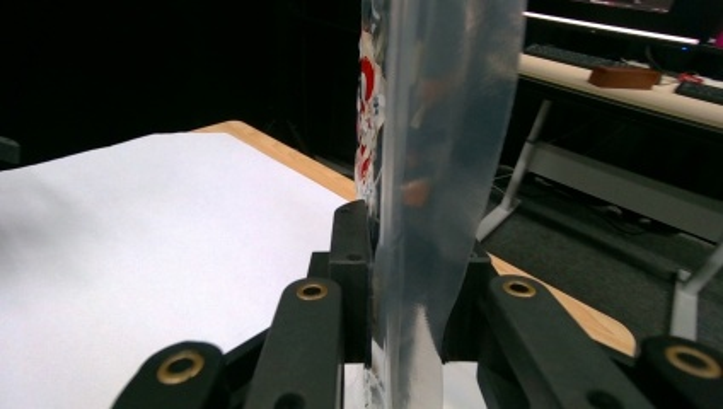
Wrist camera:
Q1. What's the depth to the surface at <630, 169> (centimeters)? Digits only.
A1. 161.4

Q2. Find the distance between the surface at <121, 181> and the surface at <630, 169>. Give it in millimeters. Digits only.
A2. 1874

